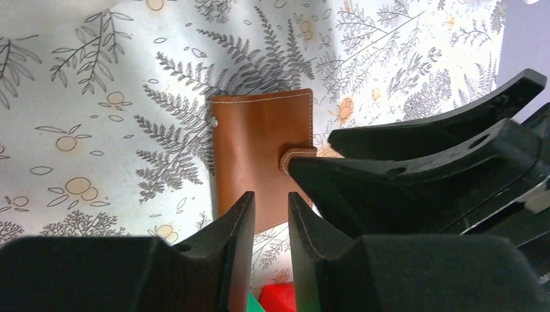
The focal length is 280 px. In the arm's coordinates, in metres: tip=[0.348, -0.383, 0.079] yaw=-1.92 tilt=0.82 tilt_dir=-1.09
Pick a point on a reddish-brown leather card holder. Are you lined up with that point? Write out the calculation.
Reddish-brown leather card holder: at (262, 134)
Going straight down, the gripper lands at: (224, 165)
Error right in the picture: about 0.027 m
Error up in the picture: about 0.020 m
Picture right, in the arm's axes = (cos(yaw), sin(yaw)) = (cos(-1.92), sin(-1.92)) = (-0.342, -0.940)
Picture up, in the arm's axes = (-sin(yaw), cos(yaw)) = (0.940, -0.342)
Move = error right * picture right + error up * picture up = 0.027 * (-0.342, -0.940) + 0.020 * (0.940, -0.342) = (0.010, -0.032) m
Goal = tip + move = (0.348, -0.383) + (0.010, -0.032) = (0.358, -0.415) m
Distance to move = sqrt(0.010^2 + (-0.032)^2) = 0.034 m
Lined up (within 0.02 m)? 0.034 >= 0.02, so no
